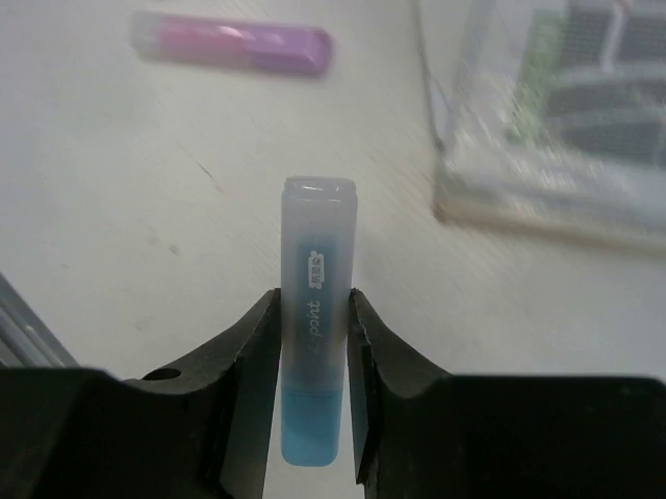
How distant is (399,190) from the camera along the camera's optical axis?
22.6 cm

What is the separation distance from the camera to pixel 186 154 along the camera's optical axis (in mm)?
248

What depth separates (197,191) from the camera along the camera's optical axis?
248mm

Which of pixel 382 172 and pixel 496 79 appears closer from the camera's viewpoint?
pixel 496 79

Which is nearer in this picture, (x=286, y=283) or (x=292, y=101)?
(x=286, y=283)

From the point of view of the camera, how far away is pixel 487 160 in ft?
0.668

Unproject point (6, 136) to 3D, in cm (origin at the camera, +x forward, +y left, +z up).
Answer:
(27.1, 22.0, 8.0)

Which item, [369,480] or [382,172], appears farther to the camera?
[382,172]

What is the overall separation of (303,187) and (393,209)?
11.4 centimetres

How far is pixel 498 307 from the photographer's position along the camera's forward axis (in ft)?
0.720

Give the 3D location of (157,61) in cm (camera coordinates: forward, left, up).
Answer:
(24.7, 10.8, 11.9)

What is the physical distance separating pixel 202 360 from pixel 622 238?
203 mm

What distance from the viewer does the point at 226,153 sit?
24.3 cm

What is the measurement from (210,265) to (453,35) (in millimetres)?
187

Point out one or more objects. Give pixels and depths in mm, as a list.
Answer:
- blue highlighter (317, 224): 123 mm

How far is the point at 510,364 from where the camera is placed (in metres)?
0.220

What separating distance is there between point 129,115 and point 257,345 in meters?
0.221

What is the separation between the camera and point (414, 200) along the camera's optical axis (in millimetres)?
224
